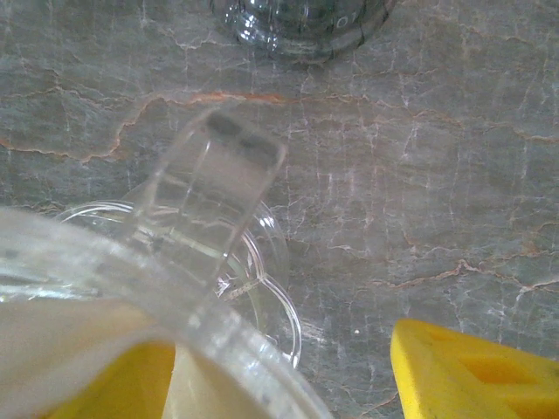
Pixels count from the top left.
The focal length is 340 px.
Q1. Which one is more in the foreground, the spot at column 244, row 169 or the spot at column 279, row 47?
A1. The spot at column 279, row 47

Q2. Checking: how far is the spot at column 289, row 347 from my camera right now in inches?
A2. About 8.6 in

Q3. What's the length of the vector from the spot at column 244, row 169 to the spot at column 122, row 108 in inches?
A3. About 3.1 in

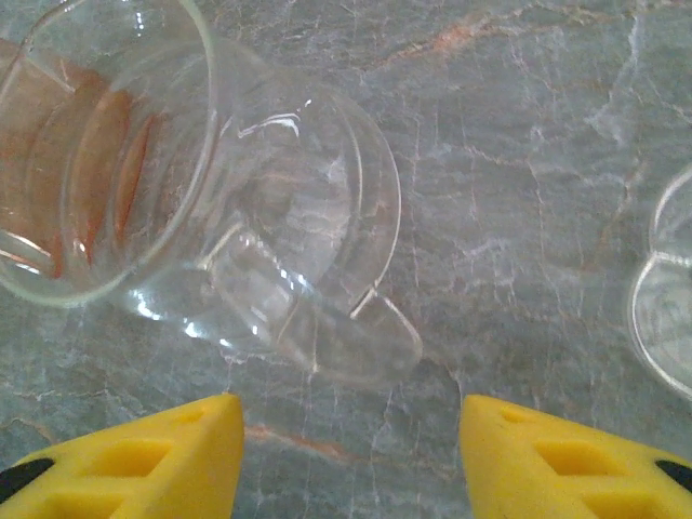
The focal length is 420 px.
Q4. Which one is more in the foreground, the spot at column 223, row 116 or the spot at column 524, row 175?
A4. The spot at column 524, row 175

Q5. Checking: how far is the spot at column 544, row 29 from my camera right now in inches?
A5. About 6.0 in

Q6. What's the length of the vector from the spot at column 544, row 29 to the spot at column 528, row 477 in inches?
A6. About 6.1 in

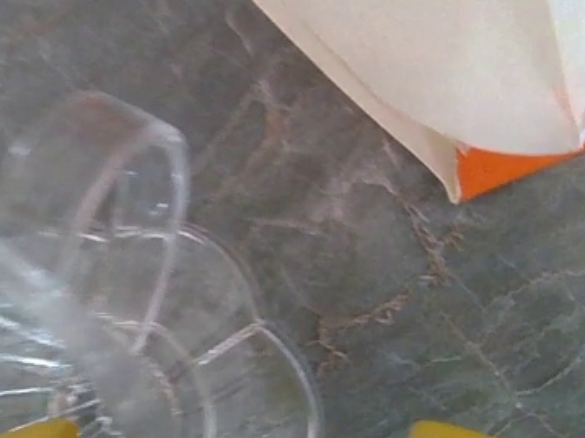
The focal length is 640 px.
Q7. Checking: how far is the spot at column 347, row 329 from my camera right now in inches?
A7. About 5.8 in

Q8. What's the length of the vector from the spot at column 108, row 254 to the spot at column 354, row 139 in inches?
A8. About 2.7 in

